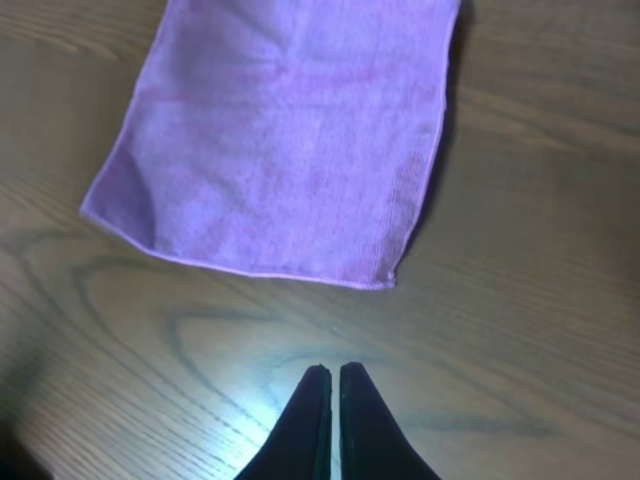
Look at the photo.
For this photo, is point (411, 184) or point (67, 306) closer to the camera?
=> point (411, 184)
How far from the camera would you say point (400, 168) is?
=> 0.329 m
Which one is more in the foreground, point (272, 406) or point (26, 234)?
=> point (272, 406)
depth from camera for point (288, 395)
=> 0.317 m
Checking: how far is point (442, 192) from my camera right now?
=> 0.316 m
